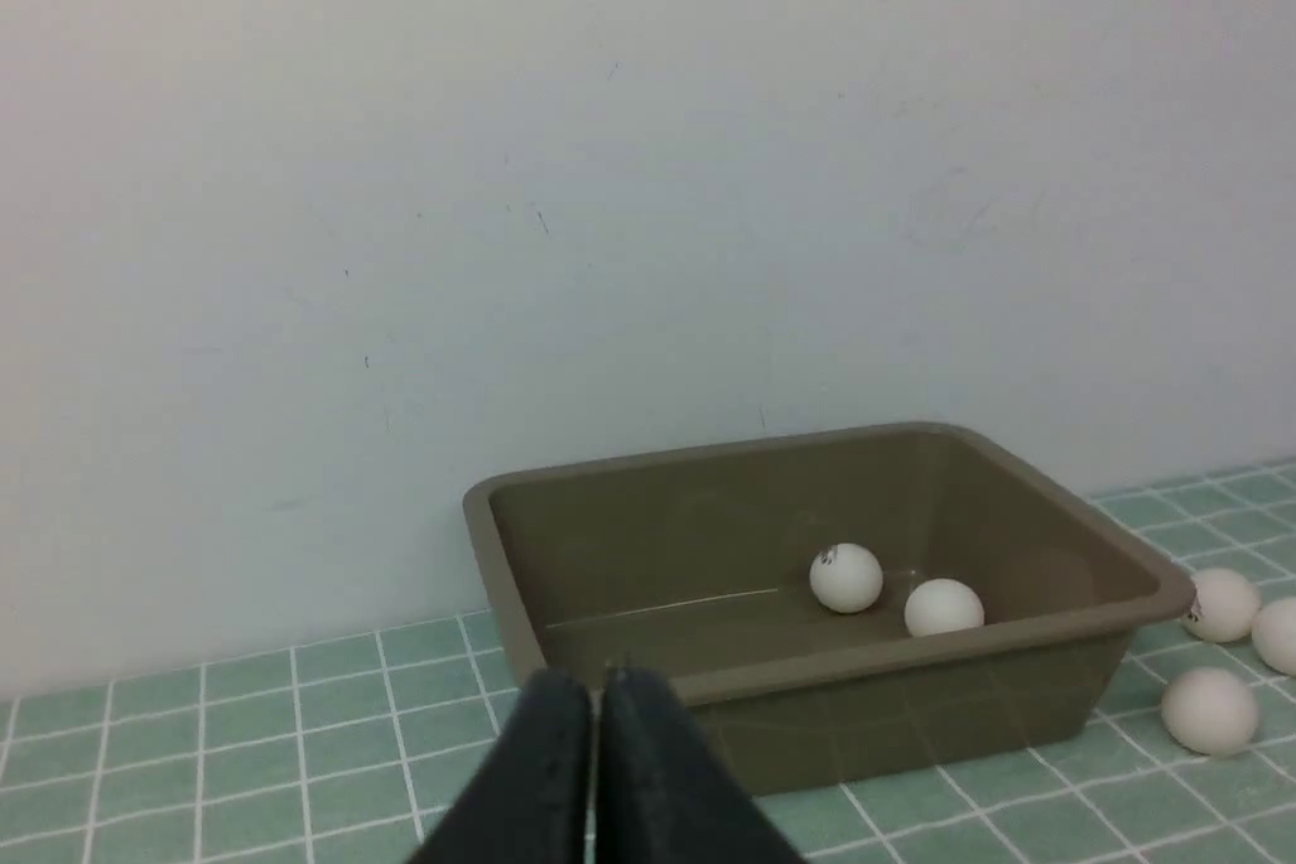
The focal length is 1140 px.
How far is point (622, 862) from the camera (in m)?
0.09
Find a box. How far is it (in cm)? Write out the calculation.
Location: (516, 604)
Edges: (506, 653), (1170, 559)
Size in pixels = √((1170 - 506)² + (653 - 559)²) = 671 px
Physical size ≈ 30.7 cm
Distance from the camera = focal length · physical size / size in pixels = 1140 · 30.7 / 671 = 52.2 cm
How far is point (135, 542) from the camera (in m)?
0.60
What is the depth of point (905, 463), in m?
0.67
